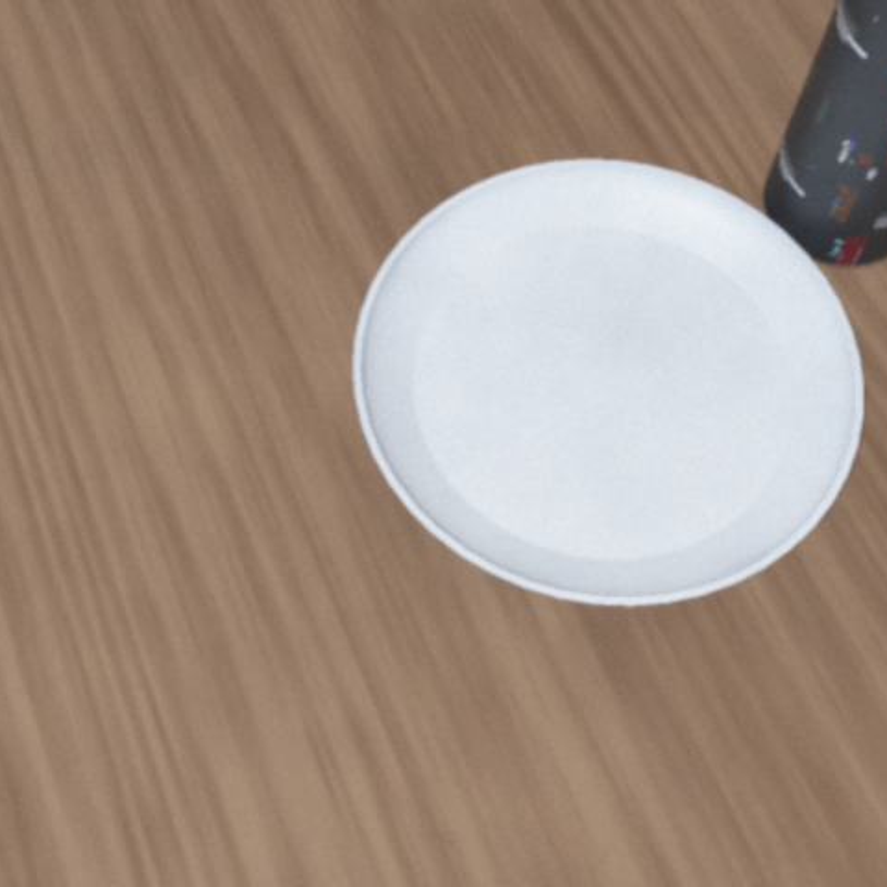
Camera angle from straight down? 26°
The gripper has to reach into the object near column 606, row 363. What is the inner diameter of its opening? 16 centimetres
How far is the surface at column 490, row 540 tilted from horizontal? 28°
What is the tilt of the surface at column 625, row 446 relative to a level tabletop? 0°
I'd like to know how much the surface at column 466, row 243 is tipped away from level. 27°
